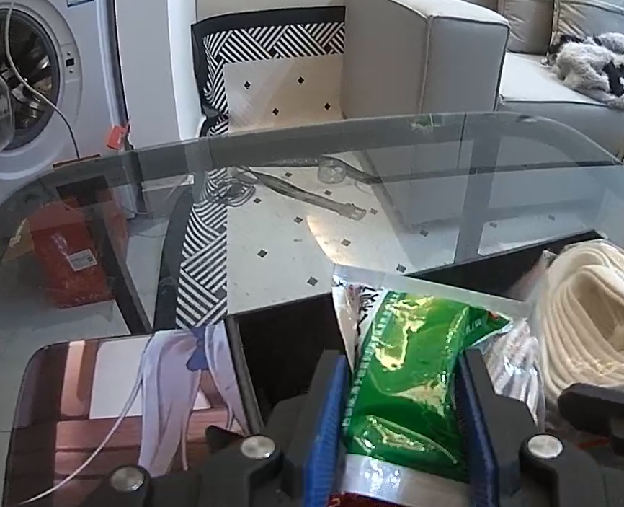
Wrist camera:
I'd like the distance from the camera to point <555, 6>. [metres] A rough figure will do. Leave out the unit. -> 1.06
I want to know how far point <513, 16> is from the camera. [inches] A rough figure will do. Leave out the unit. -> 46
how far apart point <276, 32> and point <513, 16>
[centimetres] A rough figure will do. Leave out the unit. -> 79
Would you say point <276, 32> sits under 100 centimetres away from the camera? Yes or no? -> No.
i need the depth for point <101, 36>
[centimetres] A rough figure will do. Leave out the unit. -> 83
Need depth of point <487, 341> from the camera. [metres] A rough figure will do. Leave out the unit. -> 0.13
